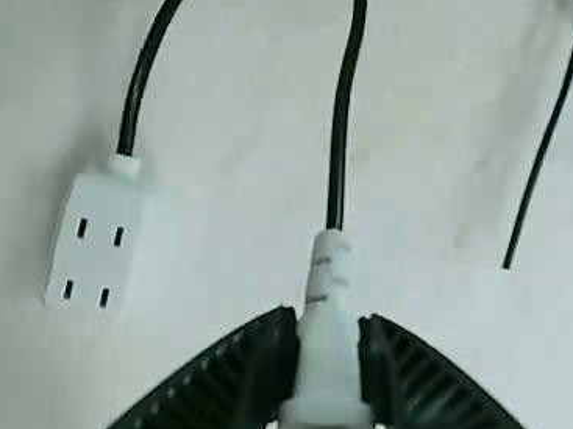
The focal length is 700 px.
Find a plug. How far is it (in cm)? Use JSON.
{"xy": [103, 209], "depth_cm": 25.0}
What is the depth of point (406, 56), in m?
0.267
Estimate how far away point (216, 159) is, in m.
0.258
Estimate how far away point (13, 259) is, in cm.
24.7
